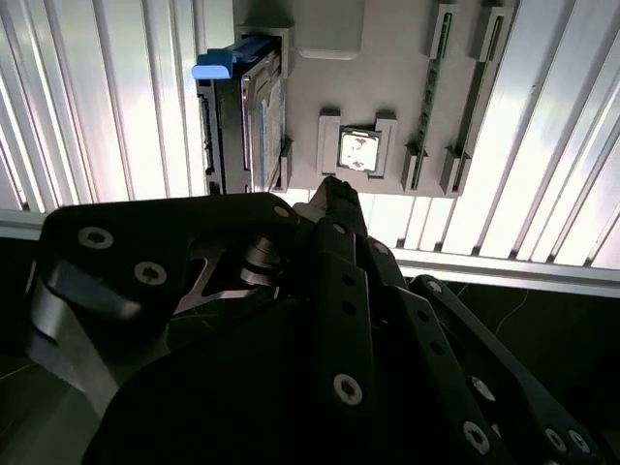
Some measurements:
Say the depth of the point at <268, 242>. In inches, please. Reply in plain English.
Answer:
Looks like 4.4 inches.
Give the depth of the small processor chip at pixel <357, 149> relative to the camera. In inches, please. Reply in plain English.
Answer:
About 13.1 inches.
How far is the point at <279, 287> from where the picture was taken, in inches? Reply in plain English.
Answer:
Somewhere near 4.5 inches.
So which is further, the grey fixture plate at pixel <387, 87> or the disk at pixel <243, 108>? Reply in plain English.
Answer:
I'd go with the grey fixture plate.
Judge whether the point at <255, 329> lies more than 5 inches away from the camera.
Answer:
no
